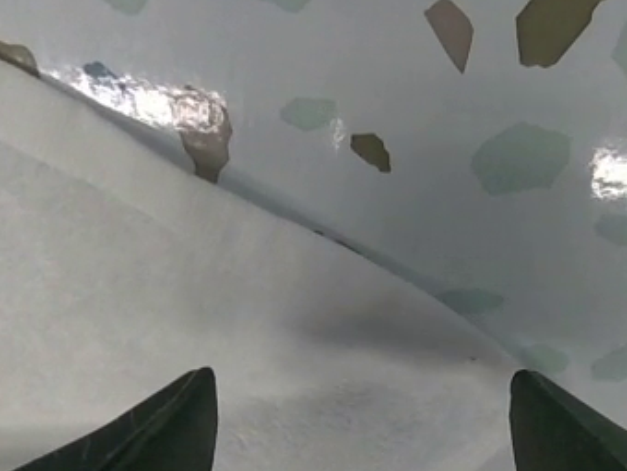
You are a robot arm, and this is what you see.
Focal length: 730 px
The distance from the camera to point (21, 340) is 19 cm.
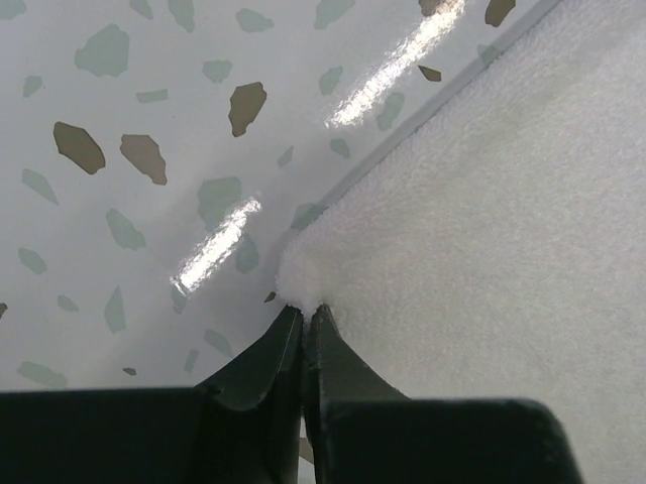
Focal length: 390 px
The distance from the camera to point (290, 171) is 14 cm.
